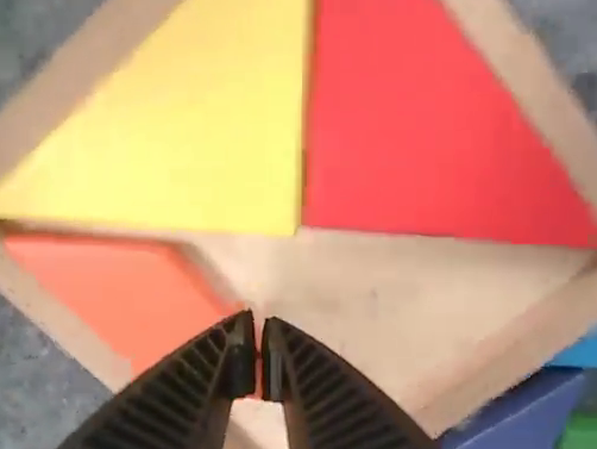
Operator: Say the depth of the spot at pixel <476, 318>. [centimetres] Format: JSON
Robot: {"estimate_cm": 13.4}
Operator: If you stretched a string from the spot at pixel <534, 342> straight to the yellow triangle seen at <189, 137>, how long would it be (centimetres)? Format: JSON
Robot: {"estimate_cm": 9.2}
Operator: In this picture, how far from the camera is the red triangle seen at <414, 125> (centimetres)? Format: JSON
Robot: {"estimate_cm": 11.2}
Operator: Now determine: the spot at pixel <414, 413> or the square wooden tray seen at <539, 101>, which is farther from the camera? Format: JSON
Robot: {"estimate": "spot at pixel <414, 413>"}
